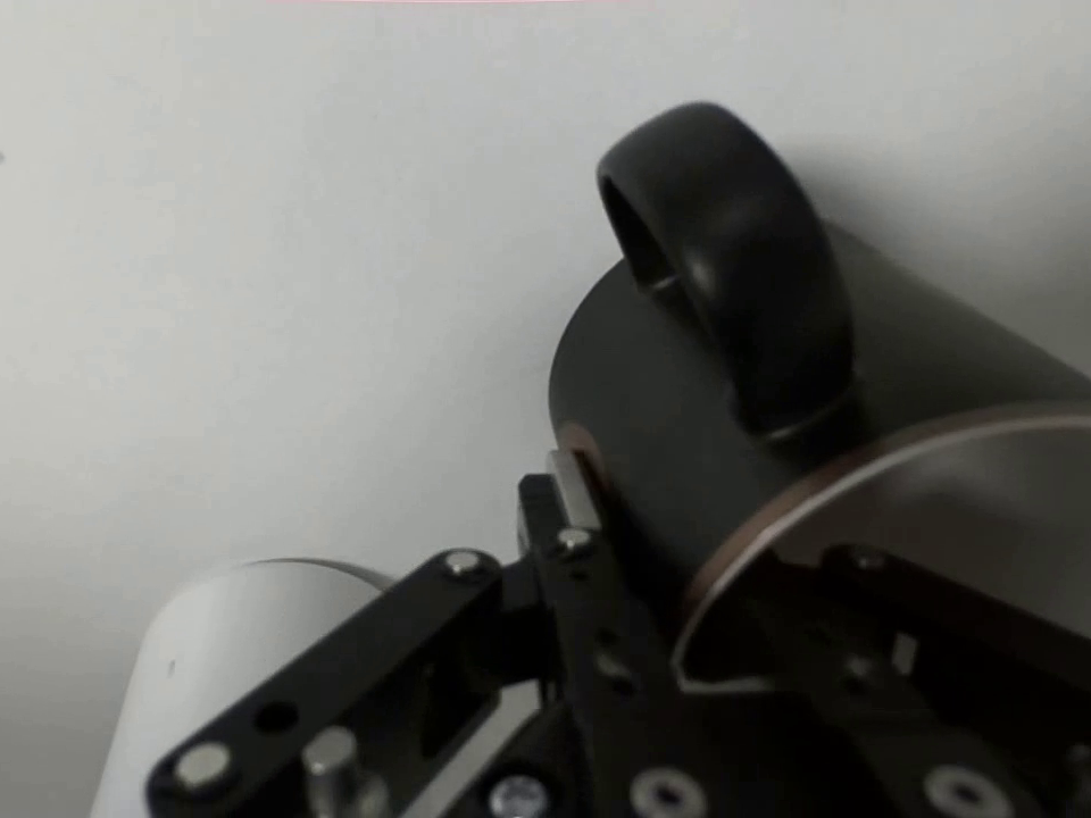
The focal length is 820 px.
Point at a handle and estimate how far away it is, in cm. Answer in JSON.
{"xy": [710, 211], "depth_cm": 10.5}
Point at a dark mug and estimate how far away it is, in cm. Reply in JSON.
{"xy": [801, 410], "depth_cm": 11.4}
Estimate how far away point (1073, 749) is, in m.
0.10
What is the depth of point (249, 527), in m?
0.21
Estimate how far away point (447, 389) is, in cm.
19.7
